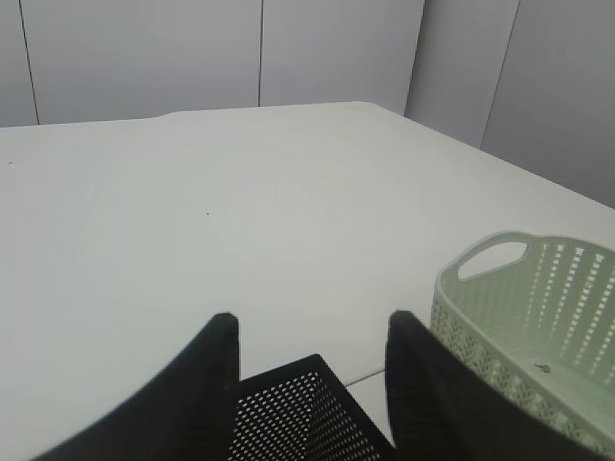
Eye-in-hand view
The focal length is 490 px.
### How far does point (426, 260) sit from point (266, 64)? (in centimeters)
62.2 centimeters

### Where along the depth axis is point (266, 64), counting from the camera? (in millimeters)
946 millimeters

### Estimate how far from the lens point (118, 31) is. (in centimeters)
78.6 centimeters

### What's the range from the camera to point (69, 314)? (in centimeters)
35.2 centimeters

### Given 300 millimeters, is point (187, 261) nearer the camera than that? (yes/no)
No

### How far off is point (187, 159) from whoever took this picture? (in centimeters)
62.7 centimeters

